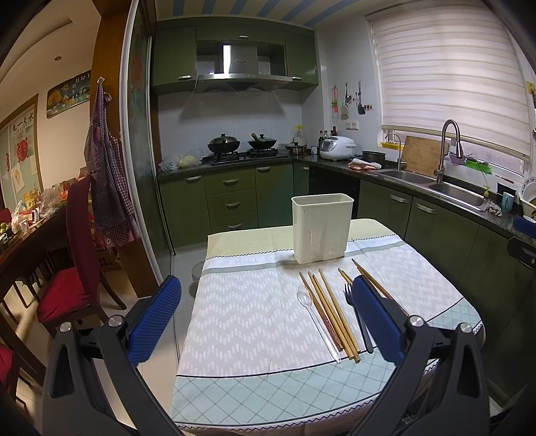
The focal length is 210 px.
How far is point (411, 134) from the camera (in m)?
1.272
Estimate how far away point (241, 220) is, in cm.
201.2
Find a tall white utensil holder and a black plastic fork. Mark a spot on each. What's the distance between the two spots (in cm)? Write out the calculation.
Tall white utensil holder: at (321, 218), depth ≈ 45.9 cm
Black plastic fork: at (367, 345), depth ≈ 26.7 cm
Offset in the image plane ≈ 21.8 cm
Depth offset = 45.9 - 26.7 = 19.2 cm
Distance = sqrt(offset in the image plane^2 + depth offset^2) = sqrt(21.8^2 + 19.2^2) = 29.0 cm
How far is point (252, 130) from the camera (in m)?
2.245
